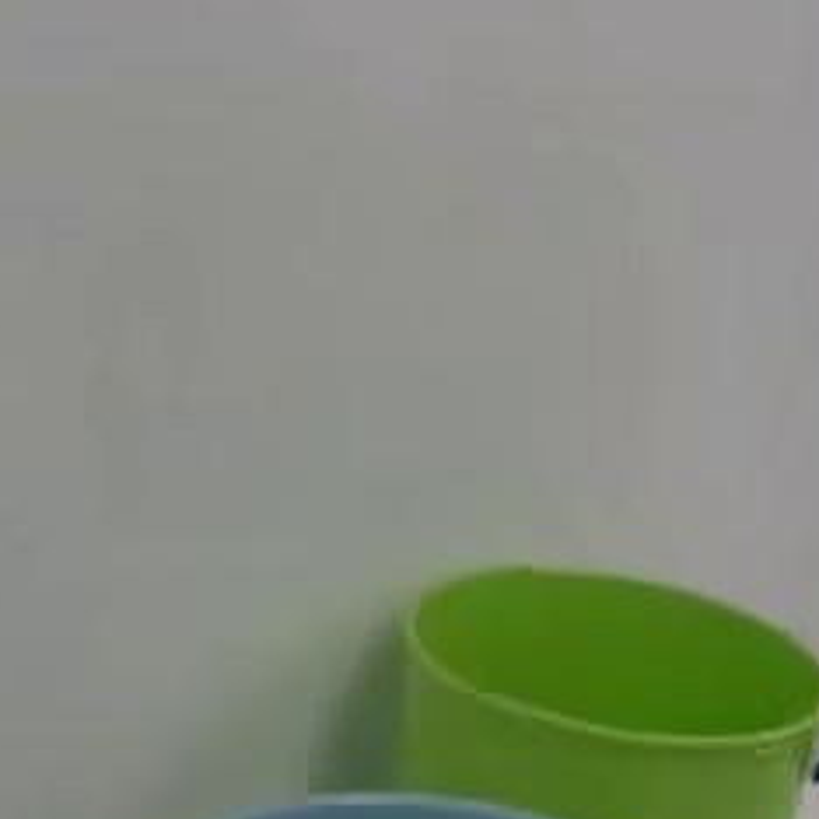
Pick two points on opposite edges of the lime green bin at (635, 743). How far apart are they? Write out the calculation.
Actual span ≈ 15.6 cm
Opposite edges: (406, 628), (796, 793)
Span in the image = √((796 - 406)² + (793 - 628)²) = 423 px
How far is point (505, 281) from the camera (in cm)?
53.8
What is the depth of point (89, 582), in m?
0.432
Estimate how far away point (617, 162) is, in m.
0.570
